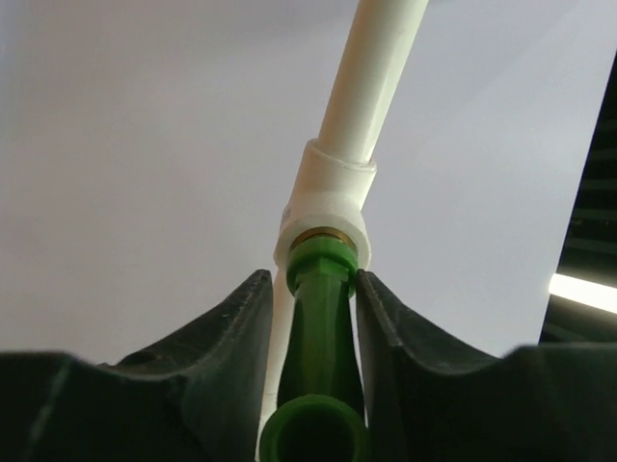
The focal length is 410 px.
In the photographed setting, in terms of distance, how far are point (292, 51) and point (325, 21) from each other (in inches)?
2.72

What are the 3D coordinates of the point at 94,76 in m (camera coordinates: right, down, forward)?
(-0.296, -0.215, 0.572)

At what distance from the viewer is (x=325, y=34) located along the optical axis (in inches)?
24.61

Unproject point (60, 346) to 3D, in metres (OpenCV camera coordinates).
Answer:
(-0.357, 0.166, 0.596)

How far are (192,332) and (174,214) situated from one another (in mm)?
553

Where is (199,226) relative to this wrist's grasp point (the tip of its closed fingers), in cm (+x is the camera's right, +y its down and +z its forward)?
(-15.9, -2.4, 47.1)

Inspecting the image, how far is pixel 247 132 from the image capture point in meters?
0.620

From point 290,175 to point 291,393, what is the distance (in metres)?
0.553

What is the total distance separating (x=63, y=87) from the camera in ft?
1.855

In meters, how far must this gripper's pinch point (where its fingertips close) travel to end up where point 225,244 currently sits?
0.496

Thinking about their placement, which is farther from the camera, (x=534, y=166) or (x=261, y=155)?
(x=534, y=166)

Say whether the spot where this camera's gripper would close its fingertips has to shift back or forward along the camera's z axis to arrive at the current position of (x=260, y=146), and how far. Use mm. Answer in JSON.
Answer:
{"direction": "forward", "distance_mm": 476}

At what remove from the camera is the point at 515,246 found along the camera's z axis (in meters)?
0.721

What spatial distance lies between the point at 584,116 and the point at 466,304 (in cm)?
39.8

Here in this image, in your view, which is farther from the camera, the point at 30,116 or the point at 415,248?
the point at 415,248

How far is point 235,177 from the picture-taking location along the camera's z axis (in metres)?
0.623

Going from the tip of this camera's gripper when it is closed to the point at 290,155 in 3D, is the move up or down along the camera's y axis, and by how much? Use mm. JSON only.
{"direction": "up", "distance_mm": 133}

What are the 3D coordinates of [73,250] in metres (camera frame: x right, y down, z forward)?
(-0.335, 0.028, 0.591)

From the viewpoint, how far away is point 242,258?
638 millimetres

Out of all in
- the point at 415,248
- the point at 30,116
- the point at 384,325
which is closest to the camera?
the point at 384,325

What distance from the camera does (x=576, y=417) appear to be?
0.031 meters

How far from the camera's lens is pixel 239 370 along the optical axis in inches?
3.59

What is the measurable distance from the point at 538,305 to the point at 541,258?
3.43 inches

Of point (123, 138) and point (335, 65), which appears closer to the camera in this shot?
point (123, 138)

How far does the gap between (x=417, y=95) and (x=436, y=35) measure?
0.334 ft

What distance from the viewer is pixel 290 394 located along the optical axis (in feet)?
0.333

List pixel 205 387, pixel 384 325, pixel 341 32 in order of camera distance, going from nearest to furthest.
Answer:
1. pixel 205 387
2. pixel 384 325
3. pixel 341 32
